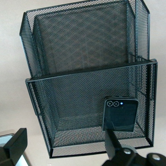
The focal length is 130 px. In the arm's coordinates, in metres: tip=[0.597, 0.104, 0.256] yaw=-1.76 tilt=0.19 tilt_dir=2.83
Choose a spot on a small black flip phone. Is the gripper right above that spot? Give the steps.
Small black flip phone: at (120, 114)
Spot straight below the gripper: (73, 78)
Gap right in the image ~ 0.105 m
Gap up in the image ~ -0.045 m
Image right, in the arm's axes = (cos(yaw), sin(yaw)) = (cos(-1.76), sin(-1.76)) = (-0.188, -0.982)
Image up, in the arm's axes = (-sin(yaw), cos(yaw)) = (0.982, -0.188)
Move = gap right * image right + gap up * image up = 0.105 * (-0.188, -0.982) + (-0.045) * (0.982, -0.188) = (-0.064, -0.095) m
Goal = tip + move = (0.597, 0.104) + (-0.064, -0.095) = (0.533, 0.009) m
Length of the move = sqrt((-0.064)**2 + (-0.095)**2) = 0.115 m
Lined up (within 0.02 m)? 0.115 >= 0.02, so no
